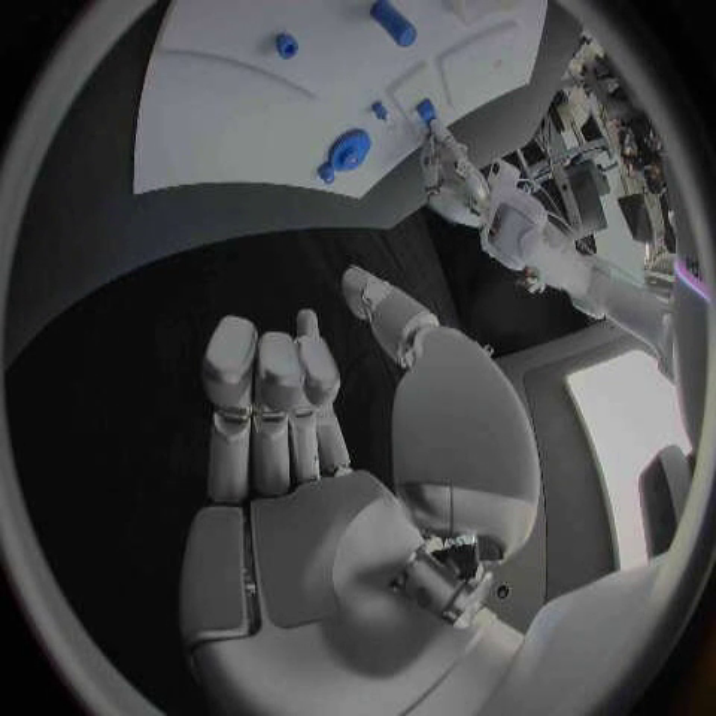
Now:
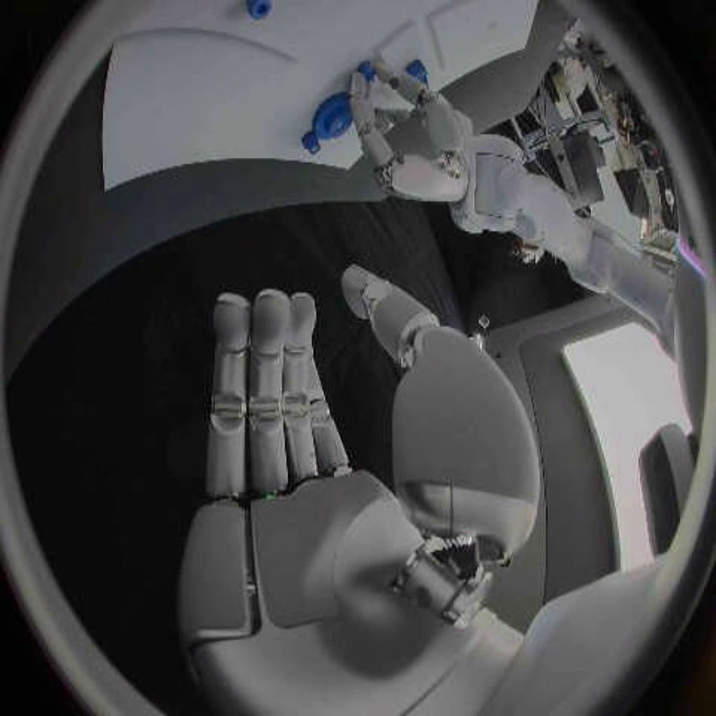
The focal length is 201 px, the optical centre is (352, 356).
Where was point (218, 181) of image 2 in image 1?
[239, 201]
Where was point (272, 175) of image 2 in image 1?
[288, 200]
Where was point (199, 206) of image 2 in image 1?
[219, 222]
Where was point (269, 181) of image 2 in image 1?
[285, 205]
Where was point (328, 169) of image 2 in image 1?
[342, 197]
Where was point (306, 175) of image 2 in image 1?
[320, 202]
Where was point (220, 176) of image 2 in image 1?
[241, 197]
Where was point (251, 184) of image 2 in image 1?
[269, 206]
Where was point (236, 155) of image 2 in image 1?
[257, 180]
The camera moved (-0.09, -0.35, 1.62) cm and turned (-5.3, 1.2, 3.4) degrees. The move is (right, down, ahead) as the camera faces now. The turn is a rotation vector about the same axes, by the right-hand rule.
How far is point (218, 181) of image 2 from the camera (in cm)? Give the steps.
Same point in image 1: (239, 201)
Lens distortion: too large to triangulate
Estimated depth: about 17.5 cm
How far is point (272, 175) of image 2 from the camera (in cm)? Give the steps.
Same point in image 1: (288, 200)
Lens distortion: too large to triangulate
Estimated depth: about 23.7 cm
